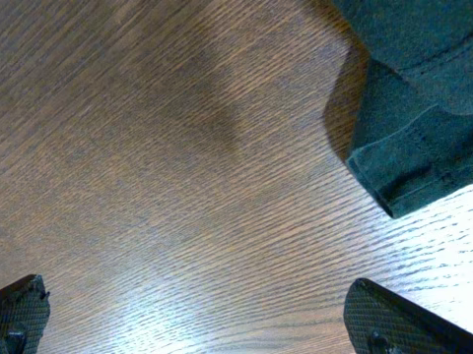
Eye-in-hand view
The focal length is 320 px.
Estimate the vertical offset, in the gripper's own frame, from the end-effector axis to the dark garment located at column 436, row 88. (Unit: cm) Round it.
6 up
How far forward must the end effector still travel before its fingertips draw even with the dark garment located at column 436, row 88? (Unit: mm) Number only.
28
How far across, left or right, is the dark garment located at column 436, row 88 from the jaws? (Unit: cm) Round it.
7 to the right
